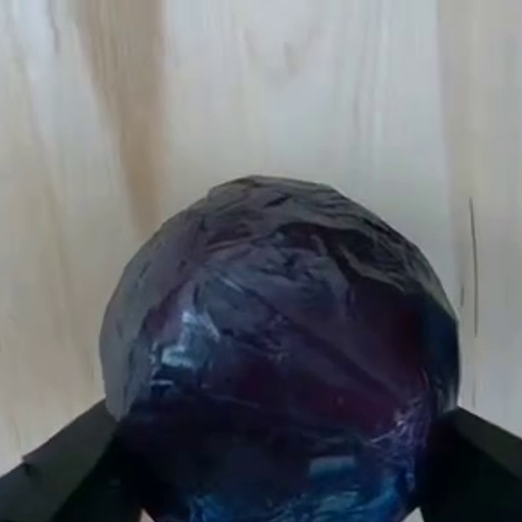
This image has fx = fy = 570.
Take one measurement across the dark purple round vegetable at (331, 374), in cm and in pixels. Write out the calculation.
Physical size ≈ 5.3 cm
Opposite edges: (104, 374), (457, 374)
Apparent size = 457 - 104 = 353 px
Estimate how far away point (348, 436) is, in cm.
7.6
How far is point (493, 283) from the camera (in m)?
0.142
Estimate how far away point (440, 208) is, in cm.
13.4
